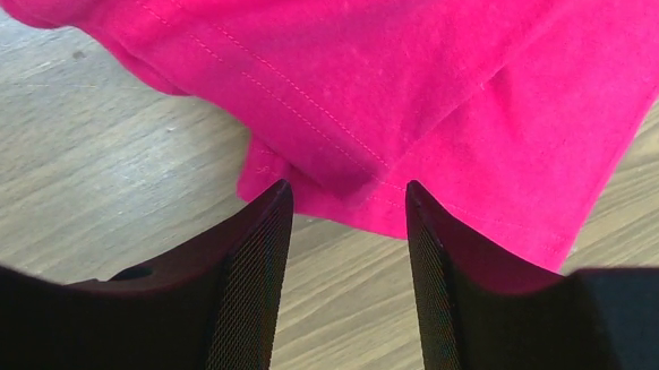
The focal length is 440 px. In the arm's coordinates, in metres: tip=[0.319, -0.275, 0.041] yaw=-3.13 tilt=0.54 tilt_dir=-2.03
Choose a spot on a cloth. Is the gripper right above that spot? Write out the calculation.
Cloth: at (467, 25)
Going straight down, the gripper lands at: (335, 166)
Error right in the picture ≈ 0.052 m
Error up in the picture ≈ 0.049 m
Picture right, in the arm's axes = (cos(yaw), sin(yaw)) = (cos(-3.13), sin(-3.13)) = (-1.000, -0.012)
Picture up, in the arm's axes = (-sin(yaw), cos(yaw)) = (0.012, -1.000)
Move = error right × picture right + error up × picture up = 0.052 × (-1.000, -0.012) + 0.049 × (0.012, -1.000) = (-0.051, -0.050) m
New position = tip + move = (0.319, -0.275) + (-0.051, -0.050) = (0.268, -0.325) m
Distance to move = √((-0.051)² + (-0.050)²) = 0.071 m
Lined up (within 0.02 m)? 0.071 ≥ 0.02, so no
